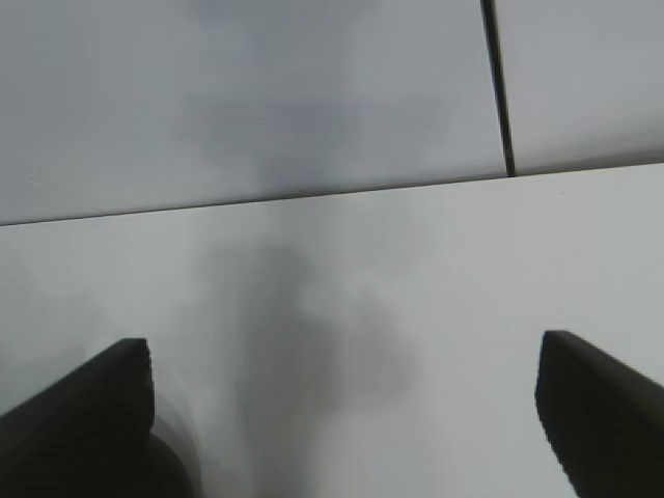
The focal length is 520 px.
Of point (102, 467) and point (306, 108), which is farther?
point (306, 108)

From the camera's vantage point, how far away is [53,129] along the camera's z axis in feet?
1.299

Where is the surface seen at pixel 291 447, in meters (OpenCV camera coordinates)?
(-0.029, 0.152, 0.367)

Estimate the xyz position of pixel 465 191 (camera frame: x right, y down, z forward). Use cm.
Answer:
(10.5, -3.1, 40.9)

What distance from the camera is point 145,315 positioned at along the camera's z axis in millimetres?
447

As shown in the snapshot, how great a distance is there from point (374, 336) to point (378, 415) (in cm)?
5.5

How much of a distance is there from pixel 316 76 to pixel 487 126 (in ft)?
0.415

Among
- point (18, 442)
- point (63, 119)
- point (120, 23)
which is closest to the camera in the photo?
point (18, 442)

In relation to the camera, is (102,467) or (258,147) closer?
(102,467)

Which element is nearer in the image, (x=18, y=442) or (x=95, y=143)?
(x=18, y=442)

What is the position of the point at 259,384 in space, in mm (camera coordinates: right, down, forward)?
(-54, 115, 392)

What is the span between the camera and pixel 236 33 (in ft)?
0.973

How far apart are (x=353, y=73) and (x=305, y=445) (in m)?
0.253

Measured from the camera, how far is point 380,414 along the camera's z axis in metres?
0.358

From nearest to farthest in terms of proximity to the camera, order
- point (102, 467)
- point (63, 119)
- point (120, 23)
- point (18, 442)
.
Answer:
point (18, 442)
point (102, 467)
point (120, 23)
point (63, 119)

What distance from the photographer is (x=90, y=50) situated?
0.315 m

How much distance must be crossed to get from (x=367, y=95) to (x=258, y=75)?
7.2cm

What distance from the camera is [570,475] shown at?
4.23 inches

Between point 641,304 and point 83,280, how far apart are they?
0.454 m

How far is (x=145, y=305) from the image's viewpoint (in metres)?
0.451

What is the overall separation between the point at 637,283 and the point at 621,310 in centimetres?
2.2

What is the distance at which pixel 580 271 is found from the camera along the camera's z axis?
1.185 feet

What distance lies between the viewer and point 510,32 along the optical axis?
0.949 feet
